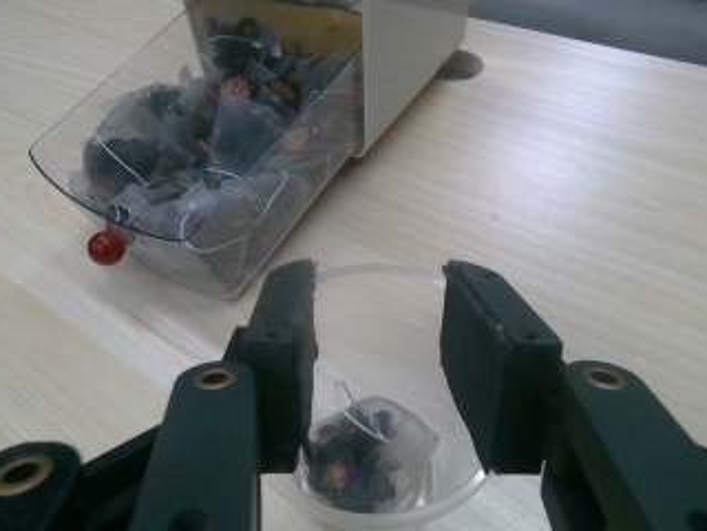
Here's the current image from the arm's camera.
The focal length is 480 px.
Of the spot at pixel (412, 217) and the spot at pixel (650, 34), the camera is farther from the spot at pixel (650, 34).
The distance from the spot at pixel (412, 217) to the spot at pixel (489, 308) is 20.4 centimetres.
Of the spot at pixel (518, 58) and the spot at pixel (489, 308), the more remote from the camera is the spot at pixel (518, 58).
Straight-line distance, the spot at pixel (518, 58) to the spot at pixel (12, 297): 39.1 centimetres.
